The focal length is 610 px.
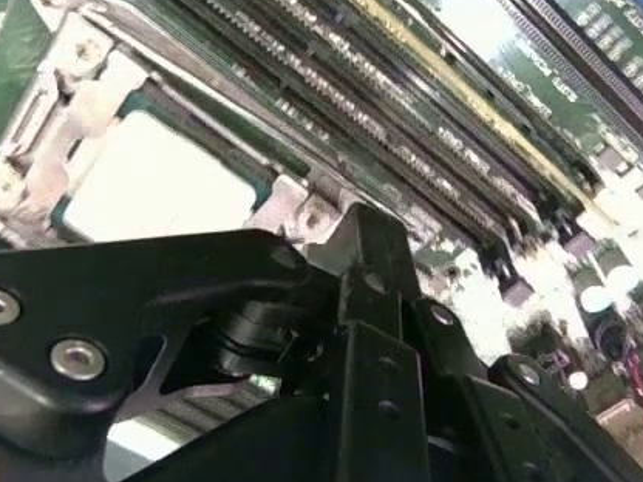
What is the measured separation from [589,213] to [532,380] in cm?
5.8

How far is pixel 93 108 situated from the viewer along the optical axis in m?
0.15

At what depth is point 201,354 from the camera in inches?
4.20

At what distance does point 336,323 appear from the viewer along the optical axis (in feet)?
0.36

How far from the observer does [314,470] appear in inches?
2.88

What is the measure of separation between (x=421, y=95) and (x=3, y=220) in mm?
122

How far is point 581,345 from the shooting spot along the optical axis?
19.4cm

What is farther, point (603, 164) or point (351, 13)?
point (603, 164)

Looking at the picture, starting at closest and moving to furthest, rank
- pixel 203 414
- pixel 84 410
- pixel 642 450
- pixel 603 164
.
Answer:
pixel 84 410, pixel 603 164, pixel 642 450, pixel 203 414

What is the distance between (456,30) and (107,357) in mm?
112

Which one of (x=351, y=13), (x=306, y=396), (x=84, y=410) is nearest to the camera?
(x=84, y=410)

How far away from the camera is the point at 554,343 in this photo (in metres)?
0.19

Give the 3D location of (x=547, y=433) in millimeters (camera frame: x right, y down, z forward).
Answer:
(39, 33, 104)

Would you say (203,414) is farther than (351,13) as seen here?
Yes

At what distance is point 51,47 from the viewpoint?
0.15m

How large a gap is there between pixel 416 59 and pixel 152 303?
0.305 feet

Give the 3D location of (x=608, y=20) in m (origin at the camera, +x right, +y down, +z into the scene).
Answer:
(0.066, -0.051, 0.143)

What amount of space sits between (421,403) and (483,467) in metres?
0.01

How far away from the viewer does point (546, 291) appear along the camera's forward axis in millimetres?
185

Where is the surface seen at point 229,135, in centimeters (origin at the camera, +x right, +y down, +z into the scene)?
(-2.3, -2.7, 15.7)

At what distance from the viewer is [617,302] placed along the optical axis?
185mm

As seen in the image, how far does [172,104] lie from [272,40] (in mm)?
29

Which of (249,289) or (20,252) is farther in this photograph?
(249,289)
